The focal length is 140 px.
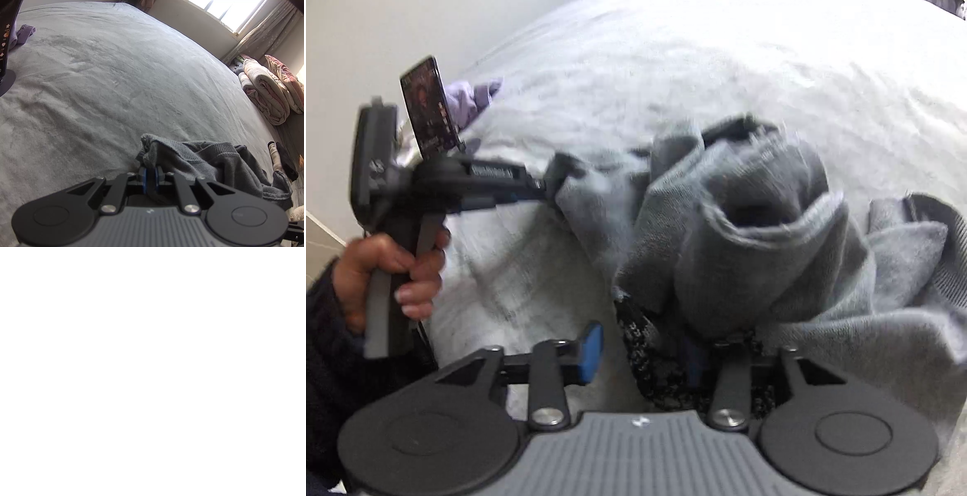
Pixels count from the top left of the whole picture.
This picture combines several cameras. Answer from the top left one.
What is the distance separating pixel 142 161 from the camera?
15.9 centimetres

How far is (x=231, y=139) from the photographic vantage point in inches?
12.81

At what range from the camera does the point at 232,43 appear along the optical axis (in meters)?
1.664

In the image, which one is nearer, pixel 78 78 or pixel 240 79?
pixel 78 78

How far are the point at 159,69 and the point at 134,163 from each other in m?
0.276

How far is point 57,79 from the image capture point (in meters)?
0.176

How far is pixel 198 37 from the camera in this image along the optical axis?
5.940 ft

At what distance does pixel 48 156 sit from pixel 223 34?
2.558 meters

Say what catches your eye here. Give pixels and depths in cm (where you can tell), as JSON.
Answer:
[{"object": "stand", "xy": [5, 38]}, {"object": "purple garment", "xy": [25, 32]}, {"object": "grey bed cover", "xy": [113, 75], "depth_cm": 24.1}, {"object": "window", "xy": [228, 9]}, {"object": "crumpled grey knit garment", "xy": [208, 161], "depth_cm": 17.8}, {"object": "pillow", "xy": [287, 78]}]

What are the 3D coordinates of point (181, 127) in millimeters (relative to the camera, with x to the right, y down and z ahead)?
(56, -13, 248)

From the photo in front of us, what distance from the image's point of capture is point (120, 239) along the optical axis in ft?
0.141

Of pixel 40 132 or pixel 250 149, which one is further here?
pixel 250 149

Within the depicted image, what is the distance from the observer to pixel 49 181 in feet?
0.361

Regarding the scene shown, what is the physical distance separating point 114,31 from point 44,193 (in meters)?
0.514

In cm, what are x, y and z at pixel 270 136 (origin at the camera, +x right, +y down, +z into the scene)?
(72.4, 1.4, 62.5)

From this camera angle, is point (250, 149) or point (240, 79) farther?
point (240, 79)

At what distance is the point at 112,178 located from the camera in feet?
0.473

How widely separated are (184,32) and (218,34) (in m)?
0.565
